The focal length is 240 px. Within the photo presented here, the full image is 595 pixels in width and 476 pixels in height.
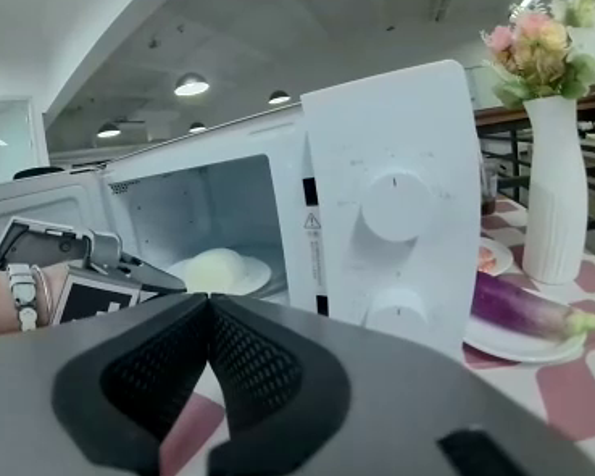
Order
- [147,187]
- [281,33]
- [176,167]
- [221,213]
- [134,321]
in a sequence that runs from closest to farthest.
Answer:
[134,321] < [176,167] < [147,187] < [221,213] < [281,33]

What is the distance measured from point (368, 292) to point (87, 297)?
6.93 inches

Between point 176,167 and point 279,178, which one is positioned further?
point 176,167

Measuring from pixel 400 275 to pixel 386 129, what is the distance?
88 mm

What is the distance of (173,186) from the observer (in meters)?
0.430

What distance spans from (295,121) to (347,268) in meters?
0.112

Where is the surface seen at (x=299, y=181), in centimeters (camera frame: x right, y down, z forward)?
(0.2, -4.4, 19.2)

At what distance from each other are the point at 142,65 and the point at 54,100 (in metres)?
1.837

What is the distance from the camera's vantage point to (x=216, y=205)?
0.537 m

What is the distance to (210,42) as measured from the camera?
9.454 feet

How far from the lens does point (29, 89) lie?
4.538 ft

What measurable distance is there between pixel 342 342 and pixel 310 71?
5.501 metres

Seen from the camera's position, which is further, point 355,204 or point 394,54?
point 394,54

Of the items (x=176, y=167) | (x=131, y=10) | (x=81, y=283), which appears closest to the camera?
(x=81, y=283)

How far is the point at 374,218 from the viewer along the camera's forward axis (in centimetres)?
13.7

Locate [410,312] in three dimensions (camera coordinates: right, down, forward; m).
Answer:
(0.070, 0.046, 0.156)

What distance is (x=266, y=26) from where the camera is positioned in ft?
9.534

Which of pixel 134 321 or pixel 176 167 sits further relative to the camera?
pixel 176 167

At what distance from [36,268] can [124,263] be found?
8.4 centimetres

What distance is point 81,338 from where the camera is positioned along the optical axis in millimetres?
55

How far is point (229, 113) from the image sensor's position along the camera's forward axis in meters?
5.150

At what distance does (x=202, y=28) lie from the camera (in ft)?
8.035

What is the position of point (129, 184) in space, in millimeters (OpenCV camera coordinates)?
(-266, -77, 320)
